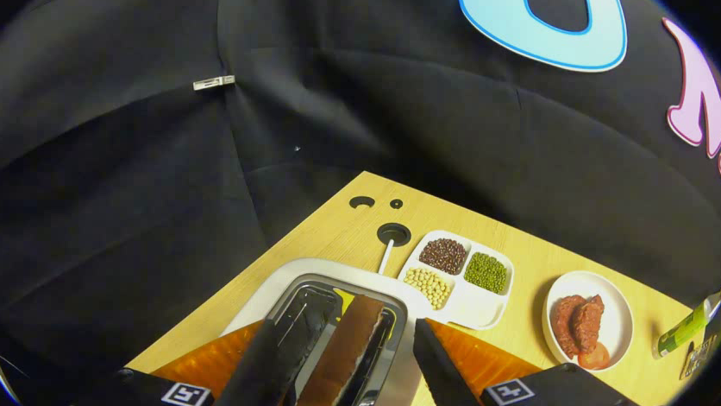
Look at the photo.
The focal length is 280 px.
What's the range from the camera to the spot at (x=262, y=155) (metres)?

about 0.687 m

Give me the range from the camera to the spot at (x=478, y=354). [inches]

about 3.8 in

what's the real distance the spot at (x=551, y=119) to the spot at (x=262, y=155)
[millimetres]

about 646 mm

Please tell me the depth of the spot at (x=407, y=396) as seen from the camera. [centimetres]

about 11.0 cm

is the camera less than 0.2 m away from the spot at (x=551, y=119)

no

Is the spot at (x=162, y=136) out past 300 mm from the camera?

yes

